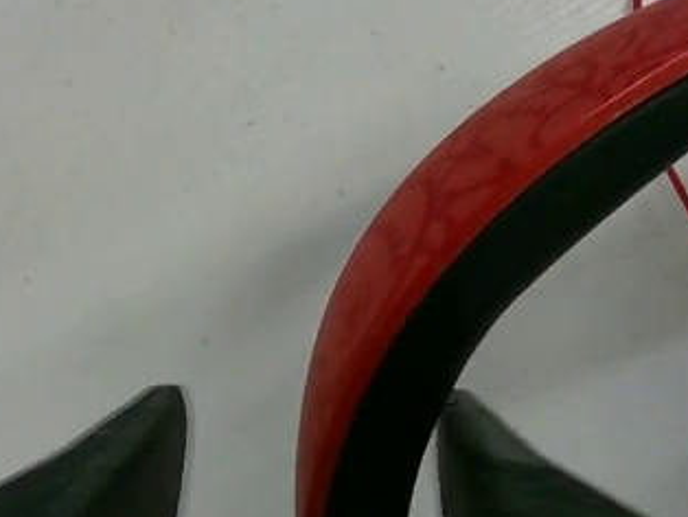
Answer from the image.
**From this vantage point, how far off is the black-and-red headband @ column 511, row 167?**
9.8 centimeters.

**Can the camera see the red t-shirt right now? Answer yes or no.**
No.

